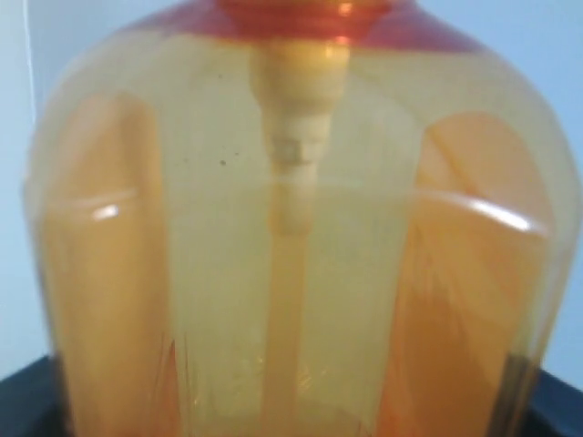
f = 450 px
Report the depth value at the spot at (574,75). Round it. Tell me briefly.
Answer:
The depth is 41 centimetres.
